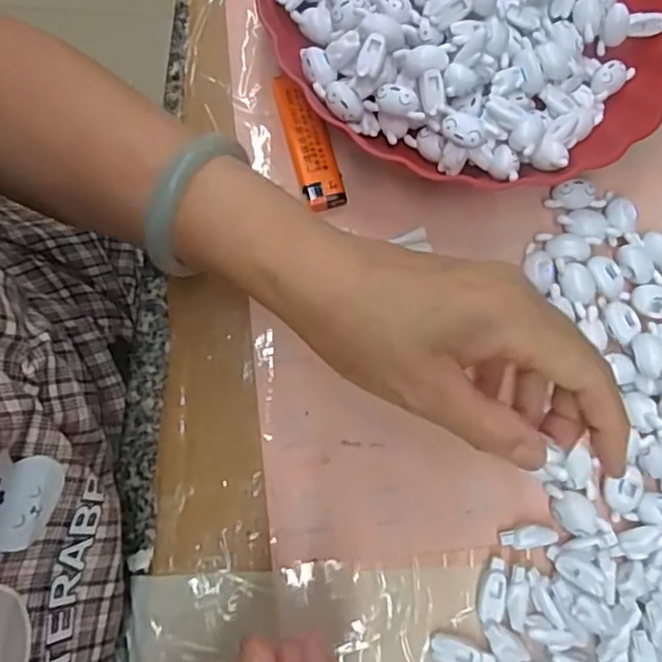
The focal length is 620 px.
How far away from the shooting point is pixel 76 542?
26.5 cm

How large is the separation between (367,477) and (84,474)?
5.31 inches

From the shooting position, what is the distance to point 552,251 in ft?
1.10

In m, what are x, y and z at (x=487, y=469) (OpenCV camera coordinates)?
(0.082, 0.070, 0.331)

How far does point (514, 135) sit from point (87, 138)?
21.2 cm

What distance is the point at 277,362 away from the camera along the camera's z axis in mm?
332

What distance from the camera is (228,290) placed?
13.32 inches

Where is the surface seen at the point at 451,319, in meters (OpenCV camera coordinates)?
(0.044, -0.005, 0.225)

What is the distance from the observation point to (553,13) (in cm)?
34.1

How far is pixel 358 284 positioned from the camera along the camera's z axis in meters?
0.23

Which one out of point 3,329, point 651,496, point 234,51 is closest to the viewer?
point 3,329

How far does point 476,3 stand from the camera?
0.30m

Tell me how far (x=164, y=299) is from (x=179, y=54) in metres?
0.15

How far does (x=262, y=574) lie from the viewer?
32.3 centimetres

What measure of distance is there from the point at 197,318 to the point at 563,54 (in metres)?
0.25

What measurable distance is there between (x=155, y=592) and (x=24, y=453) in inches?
4.64

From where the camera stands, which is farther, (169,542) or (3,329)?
(169,542)

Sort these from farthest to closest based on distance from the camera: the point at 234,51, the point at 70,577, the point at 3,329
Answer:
the point at 234,51 → the point at 70,577 → the point at 3,329

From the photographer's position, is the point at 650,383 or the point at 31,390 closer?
the point at 31,390

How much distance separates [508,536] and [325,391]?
116mm

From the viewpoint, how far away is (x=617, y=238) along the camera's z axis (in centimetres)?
33.9

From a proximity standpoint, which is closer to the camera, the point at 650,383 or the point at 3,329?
the point at 3,329

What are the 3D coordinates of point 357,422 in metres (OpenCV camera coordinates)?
(0.015, 0.045, 0.331)
